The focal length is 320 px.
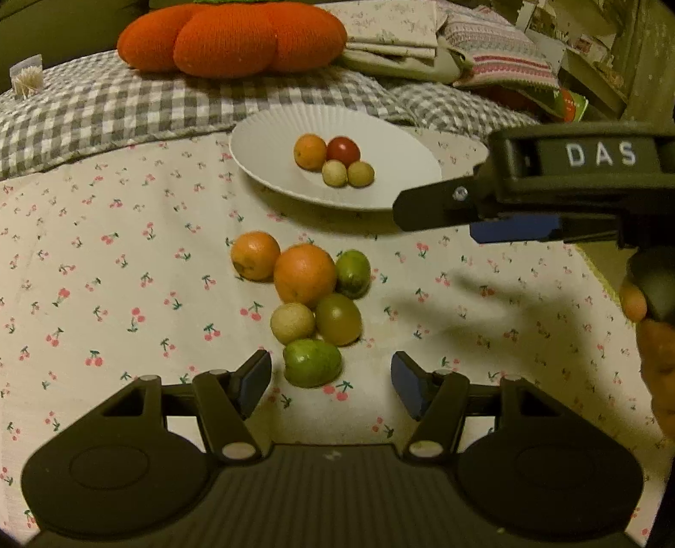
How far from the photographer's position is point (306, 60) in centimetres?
35.6

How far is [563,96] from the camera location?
23.06 inches

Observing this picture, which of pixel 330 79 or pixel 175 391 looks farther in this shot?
pixel 330 79

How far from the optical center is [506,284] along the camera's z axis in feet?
0.883

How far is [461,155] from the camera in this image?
0.424 meters

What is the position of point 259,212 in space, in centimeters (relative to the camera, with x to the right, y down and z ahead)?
(-6.7, -5.3, 26.7)

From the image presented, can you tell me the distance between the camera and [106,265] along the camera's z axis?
0.658 ft

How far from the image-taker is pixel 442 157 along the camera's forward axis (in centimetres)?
41.0

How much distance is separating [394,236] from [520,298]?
13.2cm

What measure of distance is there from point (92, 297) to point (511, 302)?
34.2 cm

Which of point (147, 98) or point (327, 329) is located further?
point (147, 98)

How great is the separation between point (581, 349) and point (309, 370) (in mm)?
260

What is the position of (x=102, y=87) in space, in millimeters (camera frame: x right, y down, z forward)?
(-312, -253, 283)

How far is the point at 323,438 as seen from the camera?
15.8 centimetres

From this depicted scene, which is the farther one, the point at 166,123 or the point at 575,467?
the point at 166,123

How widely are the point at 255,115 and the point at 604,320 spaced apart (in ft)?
1.499

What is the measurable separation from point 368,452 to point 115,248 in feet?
0.813

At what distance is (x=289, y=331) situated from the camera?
0.603 feet

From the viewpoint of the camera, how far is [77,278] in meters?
0.187

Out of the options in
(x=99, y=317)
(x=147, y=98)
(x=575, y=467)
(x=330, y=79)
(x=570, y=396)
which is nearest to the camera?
(x=575, y=467)

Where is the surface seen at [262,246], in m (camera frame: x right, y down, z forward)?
(-0.049, -0.018, 0.206)

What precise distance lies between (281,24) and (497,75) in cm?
46.5

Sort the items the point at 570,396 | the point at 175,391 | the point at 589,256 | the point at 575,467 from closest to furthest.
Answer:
the point at 575,467
the point at 175,391
the point at 570,396
the point at 589,256
